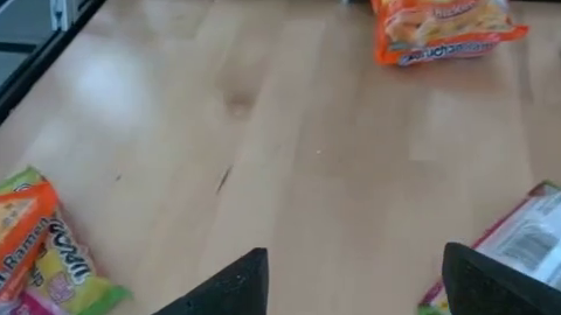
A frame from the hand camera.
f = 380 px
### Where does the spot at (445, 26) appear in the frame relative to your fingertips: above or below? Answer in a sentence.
The spot at (445, 26) appears above the fingertips in the frame.

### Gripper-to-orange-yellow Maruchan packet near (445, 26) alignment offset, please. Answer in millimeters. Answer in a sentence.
Translate 110 mm to the right and 88 mm up.

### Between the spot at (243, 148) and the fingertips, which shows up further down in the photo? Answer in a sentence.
The fingertips are further down in the photo.

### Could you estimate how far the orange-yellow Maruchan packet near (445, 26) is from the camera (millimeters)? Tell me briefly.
Looks like 350 mm.

